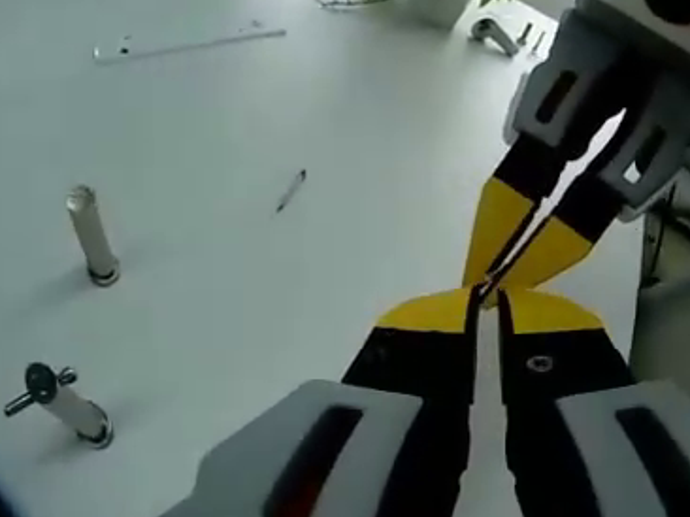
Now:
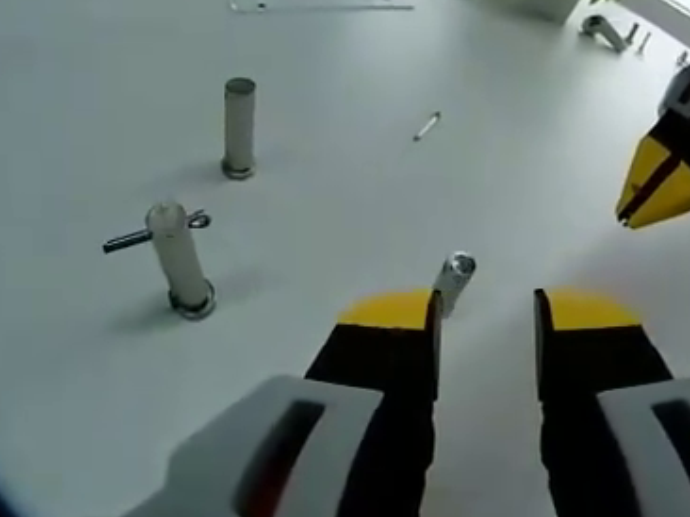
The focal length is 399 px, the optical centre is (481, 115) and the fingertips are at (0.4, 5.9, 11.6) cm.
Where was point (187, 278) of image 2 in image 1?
[80, 417]
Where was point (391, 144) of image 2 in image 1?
[255, 217]
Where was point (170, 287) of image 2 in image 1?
[69, 425]
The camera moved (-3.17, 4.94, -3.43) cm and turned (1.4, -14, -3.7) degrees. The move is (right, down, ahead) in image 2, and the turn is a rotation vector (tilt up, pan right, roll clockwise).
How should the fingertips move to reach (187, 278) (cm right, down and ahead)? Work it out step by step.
In image 1: (80, 417)
Lens distortion: too large to triangulate
Estimated depth ≈ 12.8 cm
Right of the camera ≈ -12.8 cm
Down from the camera ≈ 7.1 cm
From the fingertips = (right, down, depth) − fingertips = (-12.8, 7.1, 12.8) − (0.4, 5.9, 11.6) = (-13.2, 1.2, 1.2) cm
Between the fingers? no
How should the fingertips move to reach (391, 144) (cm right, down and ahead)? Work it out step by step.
In image 1: (255, 217)
Lens distortion: too large to triangulate
Estimated depth ≈ 31.9 cm
Right of the camera = (x − centre x) × depth ÷ focal length = (391 − 481) × 31.9 ÷ 399 = -7.2 cm
Down from the camera = (y − centre y) × depth ÷ focal length = (144 − 115) × 31.9 ÷ 399 = 2.3 cm
From the fingertips = (right, down, depth) − fingertips = (-7.2, 2.3, 31.9) − (0.4, 5.9, 11.6) = (-7.6, -3.6, 20.3) cm
Between the fingers? no
